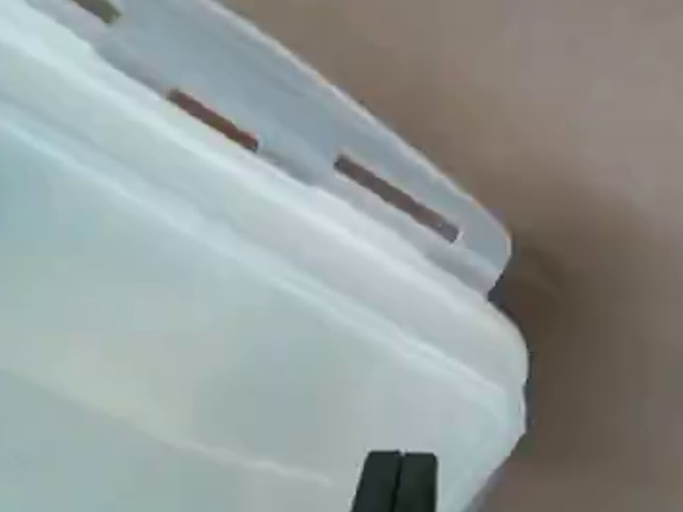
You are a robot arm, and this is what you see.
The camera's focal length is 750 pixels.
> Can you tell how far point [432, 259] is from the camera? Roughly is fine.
about 20 centimeters
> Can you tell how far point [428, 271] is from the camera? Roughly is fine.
about 19 centimeters
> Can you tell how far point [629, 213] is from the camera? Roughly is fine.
about 32 centimeters
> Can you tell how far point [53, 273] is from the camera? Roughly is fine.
about 21 centimeters
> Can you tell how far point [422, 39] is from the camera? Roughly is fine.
about 29 centimeters
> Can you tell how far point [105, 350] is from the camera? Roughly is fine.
about 23 centimeters
